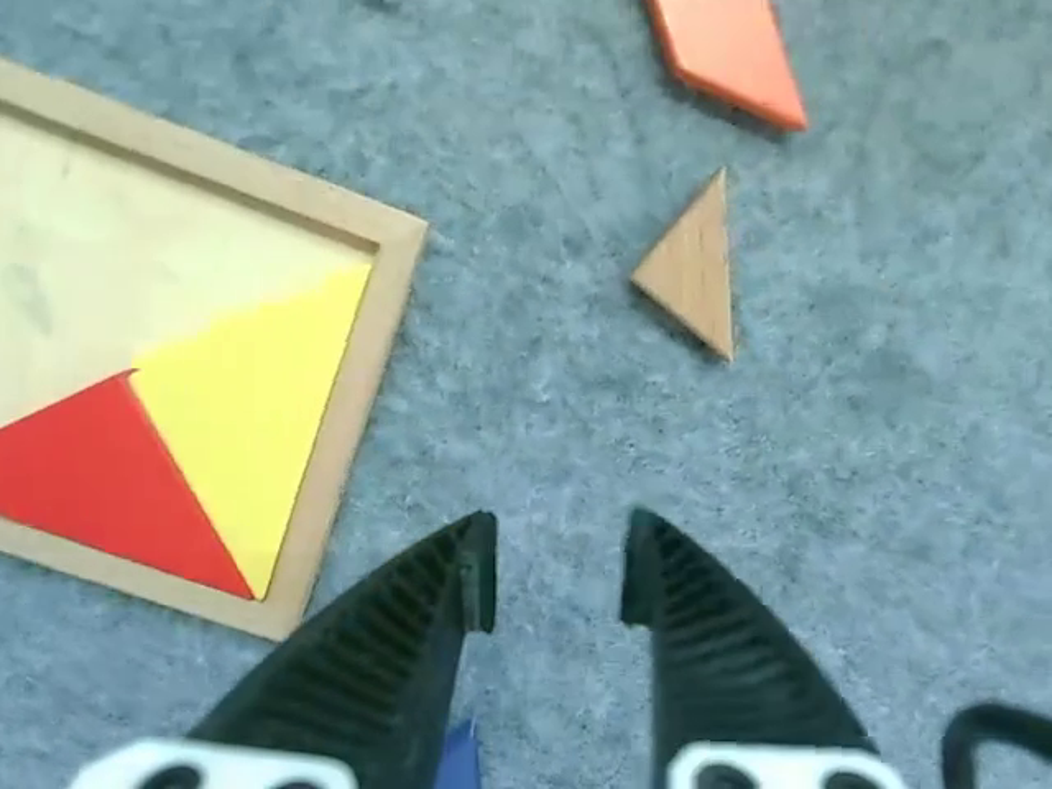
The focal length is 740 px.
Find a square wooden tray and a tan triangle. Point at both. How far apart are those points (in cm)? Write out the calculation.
Square wooden tray: pixel (347, 396), depth ≈ 18.8 cm
Tan triangle: pixel (699, 265), depth ≈ 18.3 cm
Offset across the image ≈ 9.4 cm
Depth offset = 18.8 - 18.3 = 0.5 cm
Distance = √(offset across the image² + depth offset²) = √(9.4² + 0.5²) = 9.4 cm
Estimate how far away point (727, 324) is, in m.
0.185
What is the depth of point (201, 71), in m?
0.183
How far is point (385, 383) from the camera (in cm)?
19.7
